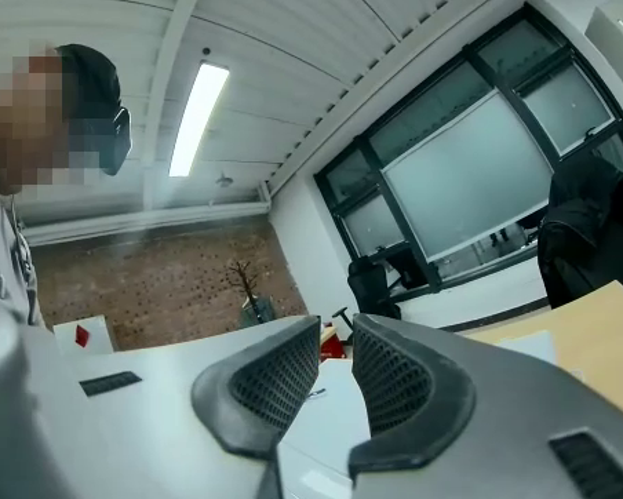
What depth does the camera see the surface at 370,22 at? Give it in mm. Close to 1162 mm.
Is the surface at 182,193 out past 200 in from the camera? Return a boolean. False
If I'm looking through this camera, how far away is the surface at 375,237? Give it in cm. It's about 278.6 cm away.
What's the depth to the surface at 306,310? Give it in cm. That's 371.2 cm.
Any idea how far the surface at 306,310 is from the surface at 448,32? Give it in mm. The distance is about 4334 mm.
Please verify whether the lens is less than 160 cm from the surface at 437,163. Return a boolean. False
